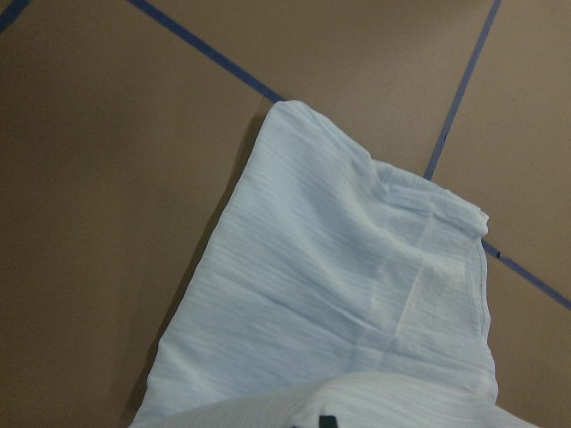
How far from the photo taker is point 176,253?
0.351 meters

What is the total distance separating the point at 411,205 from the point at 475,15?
0.264 m

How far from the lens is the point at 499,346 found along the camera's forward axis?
46.4 centimetres

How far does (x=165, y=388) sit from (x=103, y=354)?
56 mm

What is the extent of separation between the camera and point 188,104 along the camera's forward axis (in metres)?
0.368

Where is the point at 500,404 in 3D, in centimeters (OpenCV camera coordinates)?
(23.5, 20.7, 45.4)

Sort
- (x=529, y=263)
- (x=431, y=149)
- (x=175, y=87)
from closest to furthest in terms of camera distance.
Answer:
1. (x=175, y=87)
2. (x=431, y=149)
3. (x=529, y=263)

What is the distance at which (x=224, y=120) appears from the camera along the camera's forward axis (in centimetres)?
37.8

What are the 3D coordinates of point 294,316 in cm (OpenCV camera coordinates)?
(0.8, 9.0, 37.5)

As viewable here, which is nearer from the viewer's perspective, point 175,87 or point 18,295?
point 18,295

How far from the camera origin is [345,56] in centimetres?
43.2

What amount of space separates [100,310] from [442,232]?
13.39 inches

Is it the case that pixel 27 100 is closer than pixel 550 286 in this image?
Yes

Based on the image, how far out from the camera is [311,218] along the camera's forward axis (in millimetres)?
394

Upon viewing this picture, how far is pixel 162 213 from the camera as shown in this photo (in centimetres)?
35.0

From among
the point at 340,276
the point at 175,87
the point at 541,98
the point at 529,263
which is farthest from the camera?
the point at 541,98

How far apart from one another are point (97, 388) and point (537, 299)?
478mm

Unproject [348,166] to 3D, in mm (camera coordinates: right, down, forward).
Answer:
(62, -50, 410)

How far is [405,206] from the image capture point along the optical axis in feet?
1.420

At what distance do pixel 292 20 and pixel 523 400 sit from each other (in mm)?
485

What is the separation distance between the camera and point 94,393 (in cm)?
31.9

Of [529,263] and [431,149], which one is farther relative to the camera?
[529,263]

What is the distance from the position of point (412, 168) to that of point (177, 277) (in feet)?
0.881
